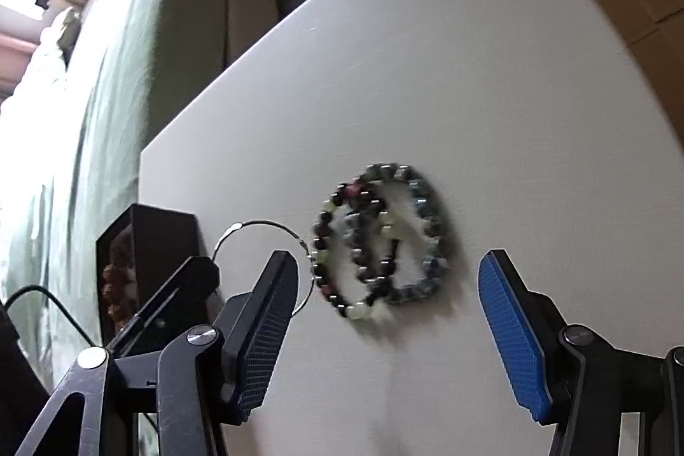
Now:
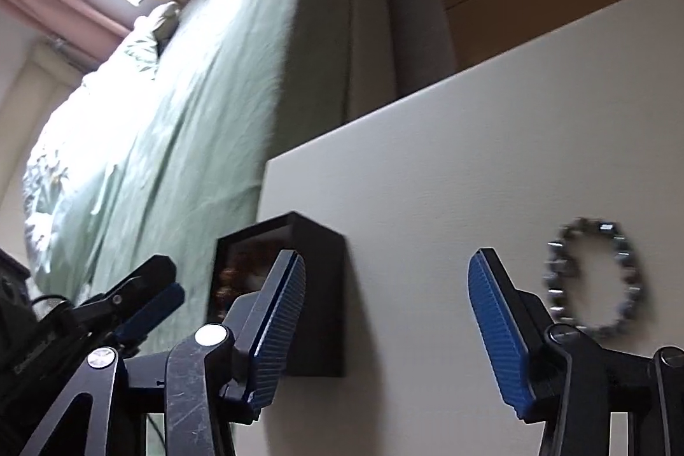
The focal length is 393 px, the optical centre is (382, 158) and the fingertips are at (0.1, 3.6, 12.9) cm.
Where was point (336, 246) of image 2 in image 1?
[188, 228]
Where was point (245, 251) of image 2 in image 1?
[117, 247]
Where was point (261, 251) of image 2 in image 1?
[128, 244]
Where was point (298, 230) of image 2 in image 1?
[138, 221]
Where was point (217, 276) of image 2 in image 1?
[100, 275]
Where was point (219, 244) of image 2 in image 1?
[98, 244]
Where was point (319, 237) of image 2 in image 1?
[164, 222]
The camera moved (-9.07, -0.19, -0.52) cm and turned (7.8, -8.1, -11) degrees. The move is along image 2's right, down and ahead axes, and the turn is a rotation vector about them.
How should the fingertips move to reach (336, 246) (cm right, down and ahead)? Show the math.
Same point in image 1: (188, 228)
Lens distortion: too large to triangulate
Estimated depth: about 29.7 cm
Right of the camera: about -3.5 cm
Down from the camera: about 6.8 cm
Offset = (right, down, depth) - fingertips = (-3.5, 6.8, 29.7) - (0.1, 3.6, 12.9) = (-3.6, 3.2, 16.8) cm
Between the fingers? no
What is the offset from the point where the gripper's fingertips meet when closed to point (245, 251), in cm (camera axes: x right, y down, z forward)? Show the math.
Same point in image 1: (117, 247)
Lens distortion: too large to triangulate
Estimated depth: about 31.2 cm
Right of the camera: about -11.6 cm
Down from the camera: about 7.9 cm
Offset = (right, down, depth) - fingertips = (-11.6, 7.9, 31.2) - (0.1, 3.6, 12.9) = (-11.7, 4.3, 18.3) cm
Between the fingers? no
